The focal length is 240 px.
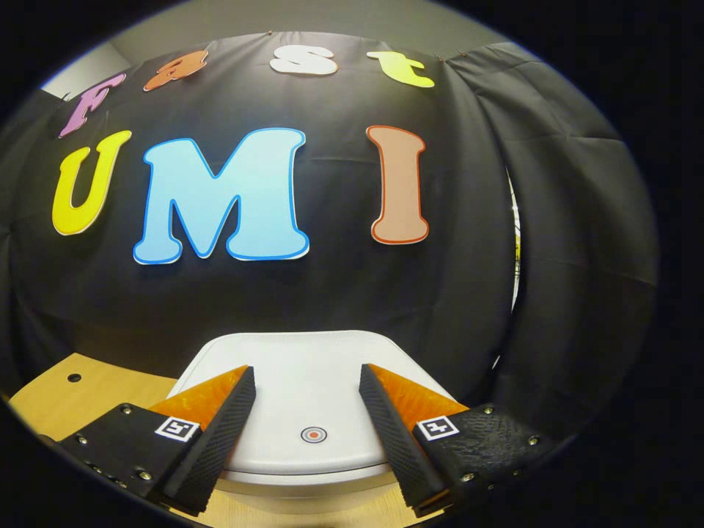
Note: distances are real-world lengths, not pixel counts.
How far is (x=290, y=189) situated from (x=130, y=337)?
1.753 ft

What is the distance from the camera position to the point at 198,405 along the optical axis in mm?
73

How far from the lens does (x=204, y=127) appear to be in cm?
33.5

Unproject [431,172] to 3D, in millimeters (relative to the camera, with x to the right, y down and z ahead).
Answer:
(208, -255, 519)

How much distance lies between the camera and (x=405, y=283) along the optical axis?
0.533 meters

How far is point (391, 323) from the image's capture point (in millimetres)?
545

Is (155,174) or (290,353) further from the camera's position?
(155,174)

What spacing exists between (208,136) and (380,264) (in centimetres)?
47.8

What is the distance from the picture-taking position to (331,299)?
0.456 metres

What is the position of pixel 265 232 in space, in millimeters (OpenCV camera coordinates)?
(-146, -64, 376)

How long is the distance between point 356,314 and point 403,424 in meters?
0.416

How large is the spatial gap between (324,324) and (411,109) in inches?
25.80

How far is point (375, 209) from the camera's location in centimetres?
46.2

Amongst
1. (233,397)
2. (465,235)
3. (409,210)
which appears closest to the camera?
(233,397)

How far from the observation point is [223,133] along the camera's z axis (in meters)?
0.349

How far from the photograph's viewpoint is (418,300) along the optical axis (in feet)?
1.839

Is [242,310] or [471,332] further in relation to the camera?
[471,332]
